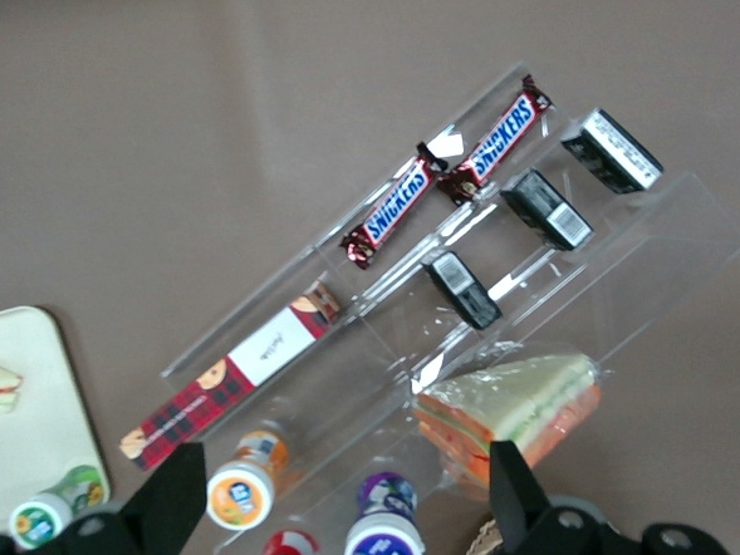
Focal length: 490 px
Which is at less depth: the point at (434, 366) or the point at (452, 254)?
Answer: point at (452, 254)
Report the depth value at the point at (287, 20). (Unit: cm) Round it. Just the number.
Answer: 52
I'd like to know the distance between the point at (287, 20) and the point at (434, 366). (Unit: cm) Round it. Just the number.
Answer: 41
